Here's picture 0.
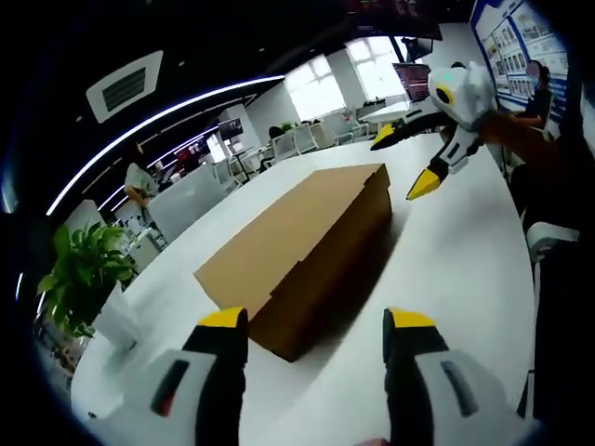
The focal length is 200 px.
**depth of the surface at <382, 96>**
The depth of the surface at <382, 96> is 3.99 m.

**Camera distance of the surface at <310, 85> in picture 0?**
From where the picture was taken, the surface at <310, 85> in picture 0 is about 4.81 m away.

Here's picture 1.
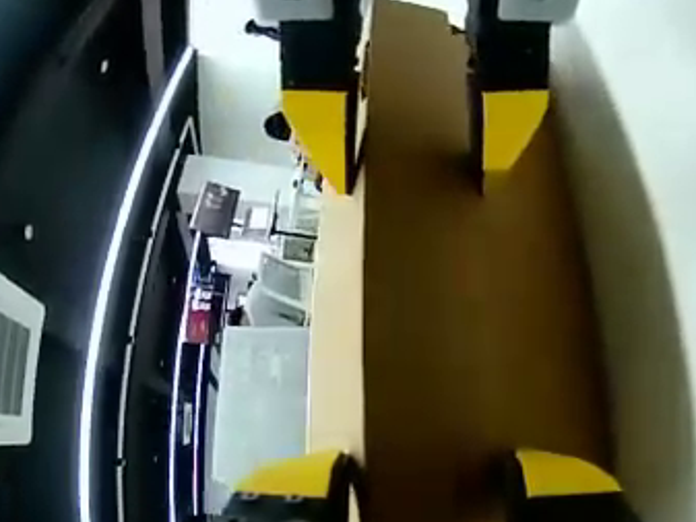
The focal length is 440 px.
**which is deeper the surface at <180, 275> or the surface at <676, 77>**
Of the surface at <180, 275> and the surface at <676, 77>, the more remote from the camera is the surface at <180, 275>.

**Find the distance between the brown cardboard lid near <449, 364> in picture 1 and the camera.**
From the look of it, the brown cardboard lid near <449, 364> in picture 1 is 0.13 m from the camera.

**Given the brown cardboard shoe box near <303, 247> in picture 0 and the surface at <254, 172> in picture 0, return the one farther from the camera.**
Between the brown cardboard shoe box near <303, 247> in picture 0 and the surface at <254, 172> in picture 0, the object deeper in the scene is the surface at <254, 172> in picture 0.

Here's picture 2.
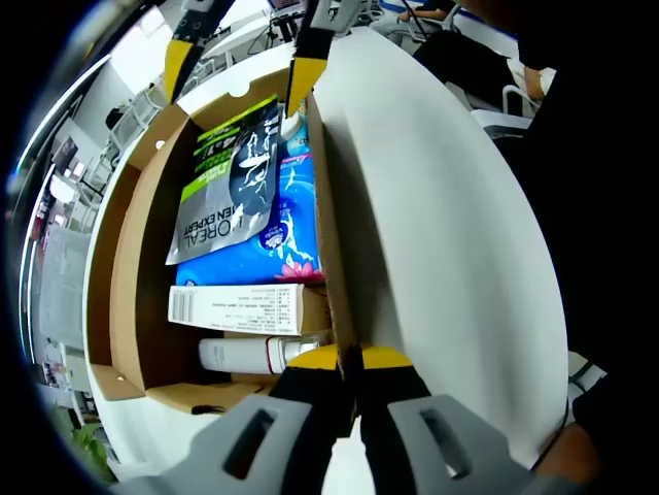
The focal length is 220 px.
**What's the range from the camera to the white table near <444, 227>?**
The estimated depth of the white table near <444, 227> from the camera is 0.18 m.

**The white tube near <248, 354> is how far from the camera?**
The white tube near <248, 354> sits 0.14 m from the camera.

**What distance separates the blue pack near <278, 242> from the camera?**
From where the picture was taken, the blue pack near <278, 242> is about 0.13 m away.

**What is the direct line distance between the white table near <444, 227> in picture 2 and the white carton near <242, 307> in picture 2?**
The actual distance between the white table near <444, 227> in picture 2 and the white carton near <242, 307> in picture 2 is close to 0.17 m.

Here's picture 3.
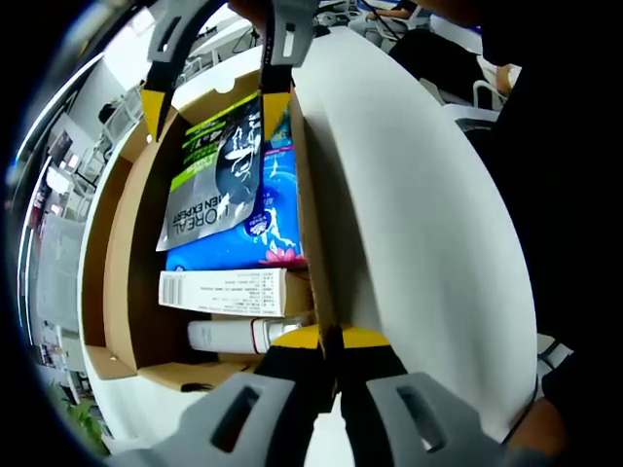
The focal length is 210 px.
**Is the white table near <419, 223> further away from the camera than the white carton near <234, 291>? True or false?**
true

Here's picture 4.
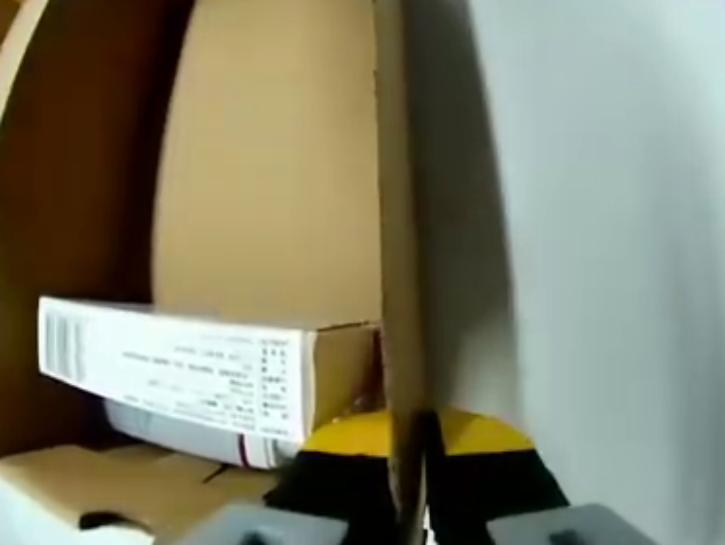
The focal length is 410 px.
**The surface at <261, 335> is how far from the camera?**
From the viewpoint of this photo, the surface at <261, 335> is 0.10 m away.

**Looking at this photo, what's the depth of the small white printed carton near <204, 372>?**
The small white printed carton near <204, 372> is at a depth of 0.10 m.

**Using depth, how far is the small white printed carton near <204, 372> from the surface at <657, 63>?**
The distance of the small white printed carton near <204, 372> from the surface at <657, 63> is about 0.22 m.

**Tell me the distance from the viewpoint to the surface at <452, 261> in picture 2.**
The estimated depth of the surface at <452, 261> in picture 2 from the camera is 0.17 m.

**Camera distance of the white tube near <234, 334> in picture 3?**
From the lens, the white tube near <234, 334> in picture 3 is about 0.14 m away.

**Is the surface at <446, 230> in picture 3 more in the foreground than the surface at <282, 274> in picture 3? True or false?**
false

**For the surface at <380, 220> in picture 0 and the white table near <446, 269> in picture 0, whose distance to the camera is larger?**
Of the surface at <380, 220> in picture 0 and the white table near <446, 269> in picture 0, the one with the larger depth is the surface at <380, 220> in picture 0.

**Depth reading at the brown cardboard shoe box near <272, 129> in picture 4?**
Seen from the camera, the brown cardboard shoe box near <272, 129> in picture 4 lies at a depth of 0.17 m.

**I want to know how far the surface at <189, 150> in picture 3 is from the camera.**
The depth of the surface at <189, 150> in picture 3 is 0.18 m.

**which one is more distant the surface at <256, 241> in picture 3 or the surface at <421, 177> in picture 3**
Ranking the surface at <256, 241> in picture 3 and the surface at <421, 177> in picture 3 by depth, the farther comes out as the surface at <421, 177> in picture 3.

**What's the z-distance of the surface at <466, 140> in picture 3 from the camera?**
The range from the camera to the surface at <466, 140> in picture 3 is 0.20 m.

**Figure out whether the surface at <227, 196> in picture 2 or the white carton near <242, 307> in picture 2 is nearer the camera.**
Of the white carton near <242, 307> in picture 2 and the surface at <227, 196> in picture 2, the lower depth value goes to the white carton near <242, 307> in picture 2.

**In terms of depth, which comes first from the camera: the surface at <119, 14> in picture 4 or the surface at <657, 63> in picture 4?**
Between the surface at <119, 14> in picture 4 and the surface at <657, 63> in picture 4, the one that comes first in depth is the surface at <657, 63> in picture 4.

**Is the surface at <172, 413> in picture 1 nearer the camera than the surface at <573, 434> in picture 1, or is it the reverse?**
Of the surface at <172, 413> in picture 1 and the surface at <573, 434> in picture 1, nearest the camera position is the surface at <573, 434> in picture 1.

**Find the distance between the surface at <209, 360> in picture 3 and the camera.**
The range from the camera to the surface at <209, 360> in picture 3 is 0.14 m.

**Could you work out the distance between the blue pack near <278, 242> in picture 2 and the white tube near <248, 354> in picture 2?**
Straight-line distance, the blue pack near <278, 242> in picture 2 to the white tube near <248, 354> in picture 2: 0.09 m.

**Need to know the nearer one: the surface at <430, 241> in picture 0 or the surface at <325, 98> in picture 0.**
Checking the surface at <430, 241> in picture 0 against the surface at <325, 98> in picture 0, the one with less depth is the surface at <430, 241> in picture 0.

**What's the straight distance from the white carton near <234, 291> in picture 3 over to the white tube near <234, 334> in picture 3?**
The white tube near <234, 334> in picture 3 lies at a distance from the white carton near <234, 291> in picture 3 of about 0.05 m.

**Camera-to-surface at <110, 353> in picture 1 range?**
From the look of it, the surface at <110, 353> in picture 1 is 4.75 m from the camera.

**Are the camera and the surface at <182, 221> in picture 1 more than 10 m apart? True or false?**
false

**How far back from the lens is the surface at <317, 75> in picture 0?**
The camera sees the surface at <317, 75> in picture 0 at a depth of 4.49 m.

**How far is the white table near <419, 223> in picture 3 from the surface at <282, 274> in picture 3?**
In the real scene, the white table near <419, 223> in picture 3 and the surface at <282, 274> in picture 3 are separated by 0.13 m, point to point.

